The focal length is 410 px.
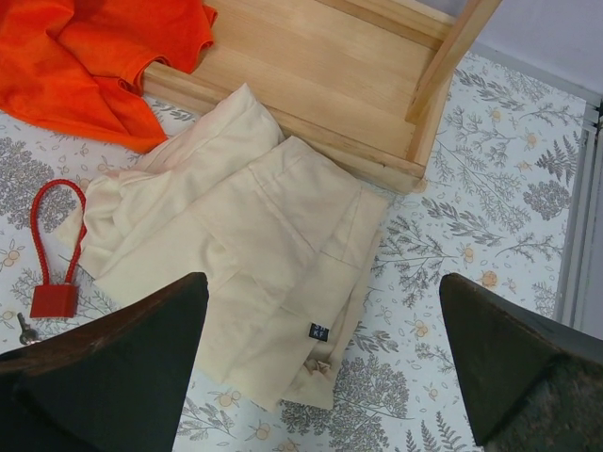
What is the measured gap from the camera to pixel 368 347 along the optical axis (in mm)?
426

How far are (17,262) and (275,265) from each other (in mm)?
258

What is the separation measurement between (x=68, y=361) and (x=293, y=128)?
1.255 ft

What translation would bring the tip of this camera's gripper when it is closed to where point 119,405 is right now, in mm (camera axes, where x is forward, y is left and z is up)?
(-60, 47, -19)

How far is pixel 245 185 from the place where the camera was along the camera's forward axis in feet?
1.258

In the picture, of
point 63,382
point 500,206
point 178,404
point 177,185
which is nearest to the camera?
point 63,382

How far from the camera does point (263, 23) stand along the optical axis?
0.523 m

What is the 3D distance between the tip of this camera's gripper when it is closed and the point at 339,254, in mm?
265

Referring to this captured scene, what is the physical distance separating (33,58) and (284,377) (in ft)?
1.340

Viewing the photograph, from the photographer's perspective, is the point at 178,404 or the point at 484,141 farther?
the point at 484,141

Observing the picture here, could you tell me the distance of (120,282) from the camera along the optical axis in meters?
0.372

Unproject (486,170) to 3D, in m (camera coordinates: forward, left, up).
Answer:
(0.505, -0.236, 0.070)

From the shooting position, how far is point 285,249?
15.11 inches

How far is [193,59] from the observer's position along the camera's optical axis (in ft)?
1.574

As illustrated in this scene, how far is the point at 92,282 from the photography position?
41.5 centimetres

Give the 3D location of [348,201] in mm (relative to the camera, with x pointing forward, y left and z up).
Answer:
(426, -49, 26)

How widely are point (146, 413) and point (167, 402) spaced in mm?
12

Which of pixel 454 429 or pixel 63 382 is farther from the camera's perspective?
pixel 454 429

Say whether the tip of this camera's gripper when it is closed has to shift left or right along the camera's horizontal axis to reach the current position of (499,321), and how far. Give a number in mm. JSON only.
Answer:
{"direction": "right", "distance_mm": 40}

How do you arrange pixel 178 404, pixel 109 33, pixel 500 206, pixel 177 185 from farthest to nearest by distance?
pixel 500 206, pixel 109 33, pixel 177 185, pixel 178 404

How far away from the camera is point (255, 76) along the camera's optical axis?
499 mm

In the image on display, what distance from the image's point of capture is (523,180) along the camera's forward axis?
0.507m

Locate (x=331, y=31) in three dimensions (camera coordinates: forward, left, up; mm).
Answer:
(532, -40, 254)

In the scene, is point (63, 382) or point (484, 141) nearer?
point (63, 382)

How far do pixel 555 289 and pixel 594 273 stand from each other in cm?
6.3

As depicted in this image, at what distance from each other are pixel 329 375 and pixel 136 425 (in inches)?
12.59

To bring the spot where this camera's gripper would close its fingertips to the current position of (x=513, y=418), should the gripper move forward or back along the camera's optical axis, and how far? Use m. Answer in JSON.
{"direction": "back", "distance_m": 0.061}
